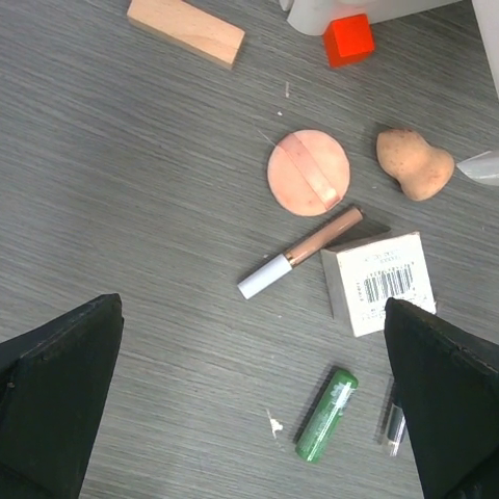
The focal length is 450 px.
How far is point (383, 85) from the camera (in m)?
0.326
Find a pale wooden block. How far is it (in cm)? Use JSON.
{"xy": [184, 25], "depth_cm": 29.4}
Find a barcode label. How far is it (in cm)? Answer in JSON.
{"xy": [387, 283], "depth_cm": 28.7}
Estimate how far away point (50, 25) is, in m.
0.298
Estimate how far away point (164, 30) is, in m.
0.294
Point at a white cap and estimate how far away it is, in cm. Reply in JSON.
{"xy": [277, 267], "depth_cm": 31.5}
